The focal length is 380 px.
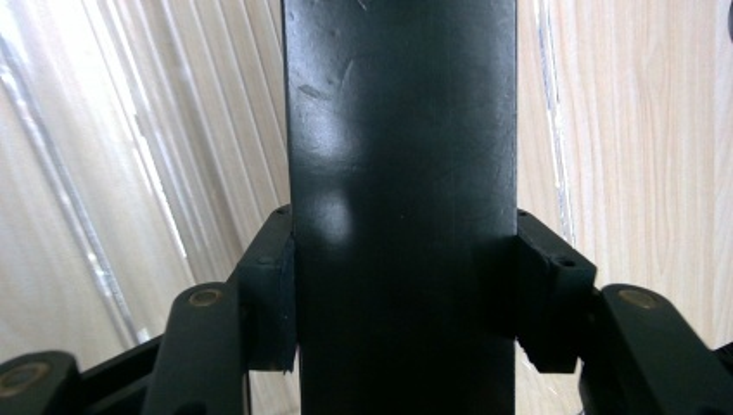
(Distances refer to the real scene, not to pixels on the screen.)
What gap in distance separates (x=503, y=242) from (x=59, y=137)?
182mm

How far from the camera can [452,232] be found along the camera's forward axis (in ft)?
0.267

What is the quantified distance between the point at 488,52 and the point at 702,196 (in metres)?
0.293

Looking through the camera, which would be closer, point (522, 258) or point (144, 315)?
point (522, 258)

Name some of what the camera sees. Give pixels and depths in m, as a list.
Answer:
- flat black box (398, 173): 0.080 m

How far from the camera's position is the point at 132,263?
0.572 feet

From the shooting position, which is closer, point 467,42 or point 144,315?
point 467,42

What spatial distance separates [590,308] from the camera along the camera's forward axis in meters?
0.072

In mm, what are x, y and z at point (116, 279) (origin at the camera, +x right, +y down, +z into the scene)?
(-116, 34, 173)

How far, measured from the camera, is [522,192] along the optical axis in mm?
227

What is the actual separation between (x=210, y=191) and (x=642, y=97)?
0.881ft

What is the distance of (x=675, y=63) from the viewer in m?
0.245

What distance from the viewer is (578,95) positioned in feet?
0.748

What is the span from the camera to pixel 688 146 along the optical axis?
0.259 meters

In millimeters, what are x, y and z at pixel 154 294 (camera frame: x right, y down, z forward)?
(-101, 42, 179)

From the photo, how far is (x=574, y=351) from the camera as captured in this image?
0.074 m

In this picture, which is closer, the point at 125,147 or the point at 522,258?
the point at 522,258

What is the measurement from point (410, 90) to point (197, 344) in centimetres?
6.1
